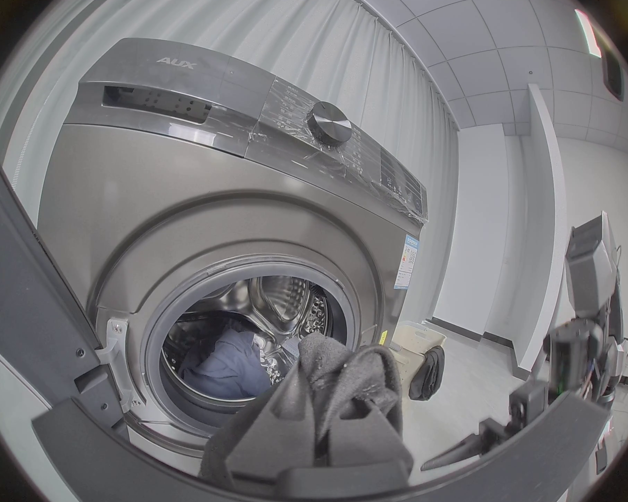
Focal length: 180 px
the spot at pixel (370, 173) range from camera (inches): 9.7
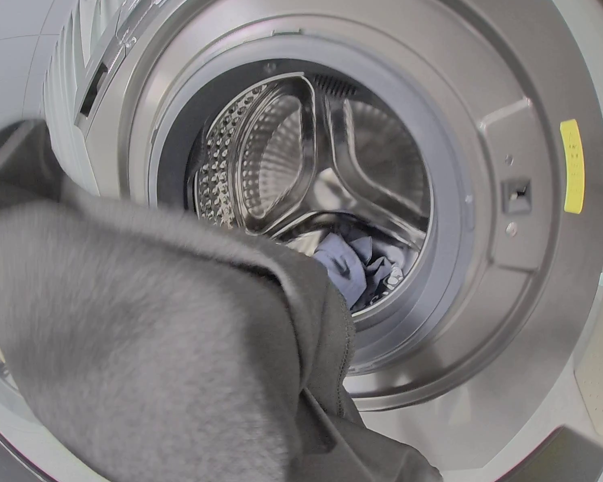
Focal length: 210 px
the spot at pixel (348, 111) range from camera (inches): 15.0
